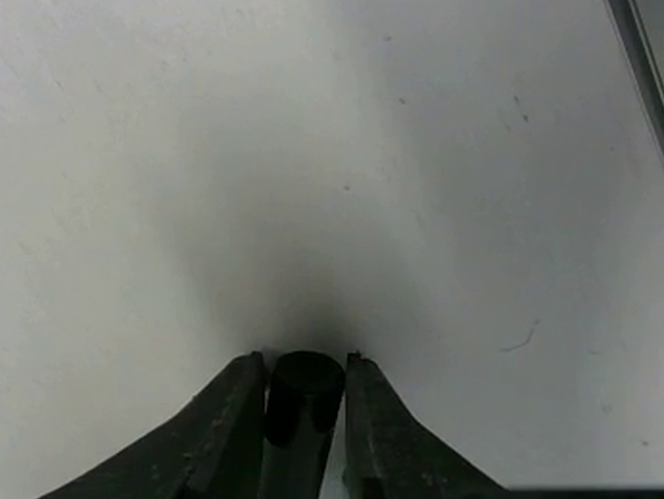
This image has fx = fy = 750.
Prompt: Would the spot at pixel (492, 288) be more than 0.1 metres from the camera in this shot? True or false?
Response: true

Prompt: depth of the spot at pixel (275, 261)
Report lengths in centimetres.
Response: 14.0 centimetres

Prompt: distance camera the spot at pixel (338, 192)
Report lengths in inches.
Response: 5.3 inches

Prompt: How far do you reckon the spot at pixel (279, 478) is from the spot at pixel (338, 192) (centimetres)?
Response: 5.7 centimetres

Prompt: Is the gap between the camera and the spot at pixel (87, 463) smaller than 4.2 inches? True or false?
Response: false

